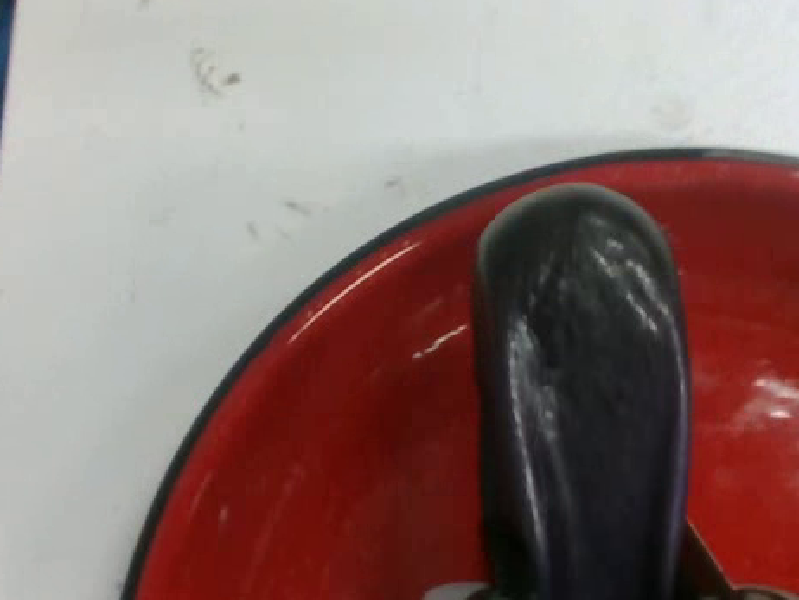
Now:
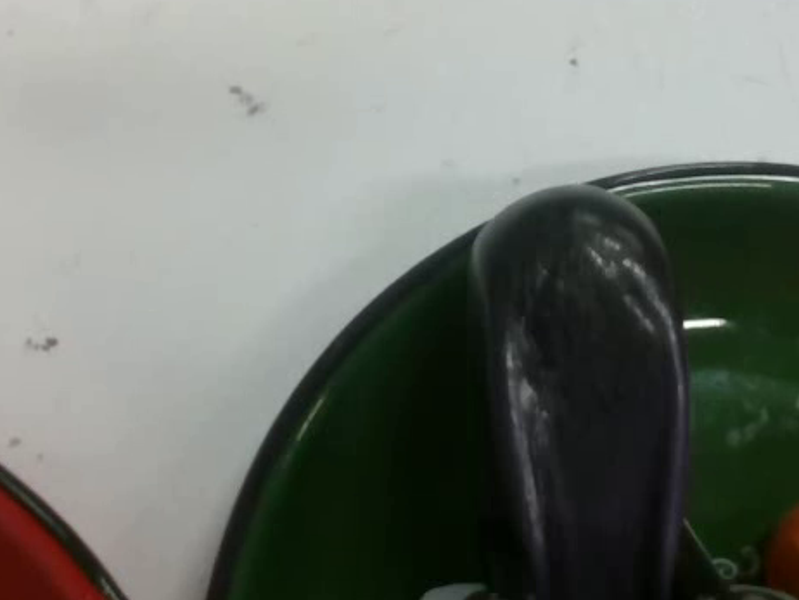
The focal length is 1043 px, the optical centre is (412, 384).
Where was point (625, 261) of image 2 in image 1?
moved
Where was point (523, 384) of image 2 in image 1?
moved
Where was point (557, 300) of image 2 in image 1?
moved
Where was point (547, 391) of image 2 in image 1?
moved
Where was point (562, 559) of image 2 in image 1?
moved
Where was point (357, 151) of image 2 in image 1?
out of view
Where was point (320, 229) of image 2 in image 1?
out of view
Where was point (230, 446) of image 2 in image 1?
out of view
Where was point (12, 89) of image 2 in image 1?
out of view
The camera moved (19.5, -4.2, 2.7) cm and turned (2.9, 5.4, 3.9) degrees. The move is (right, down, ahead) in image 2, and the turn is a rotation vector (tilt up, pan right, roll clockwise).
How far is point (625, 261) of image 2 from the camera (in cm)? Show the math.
Same point in image 1: it moved, so can't triangulate
Estimated depth ≈ 16.0 cm
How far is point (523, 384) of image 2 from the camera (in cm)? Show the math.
Same point in image 1: it moved, so can't triangulate
Estimated depth ≈ 15.6 cm
